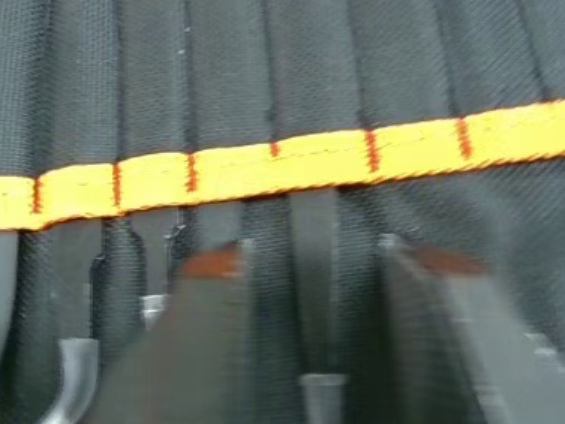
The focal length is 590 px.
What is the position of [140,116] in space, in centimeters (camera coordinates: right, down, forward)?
(-2.8, -1.9, 11.3)

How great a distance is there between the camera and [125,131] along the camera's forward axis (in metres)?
0.113

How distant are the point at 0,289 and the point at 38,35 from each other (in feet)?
0.169

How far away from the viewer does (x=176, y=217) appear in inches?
4.27

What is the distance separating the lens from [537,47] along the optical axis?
111 millimetres

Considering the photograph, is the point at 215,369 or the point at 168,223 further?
the point at 168,223

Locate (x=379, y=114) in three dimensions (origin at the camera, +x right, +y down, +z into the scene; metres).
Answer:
(0.018, -0.018, 0.109)

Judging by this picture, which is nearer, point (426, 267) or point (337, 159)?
point (426, 267)

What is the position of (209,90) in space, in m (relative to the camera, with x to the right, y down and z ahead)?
(-0.014, -0.023, 0.113)

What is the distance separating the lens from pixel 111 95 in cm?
11.5

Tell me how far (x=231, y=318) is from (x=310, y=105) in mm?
51

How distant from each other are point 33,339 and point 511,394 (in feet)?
0.265

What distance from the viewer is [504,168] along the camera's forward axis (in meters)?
0.106

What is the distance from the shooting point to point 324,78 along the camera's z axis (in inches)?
4.38

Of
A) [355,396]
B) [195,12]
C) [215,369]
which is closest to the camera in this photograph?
[215,369]

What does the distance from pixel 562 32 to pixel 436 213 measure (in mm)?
43

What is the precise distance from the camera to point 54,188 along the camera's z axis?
0.109m

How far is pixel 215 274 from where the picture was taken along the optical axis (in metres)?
0.080

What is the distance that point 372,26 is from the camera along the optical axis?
11.4 centimetres

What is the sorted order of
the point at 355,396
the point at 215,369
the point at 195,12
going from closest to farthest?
1. the point at 215,369
2. the point at 355,396
3. the point at 195,12
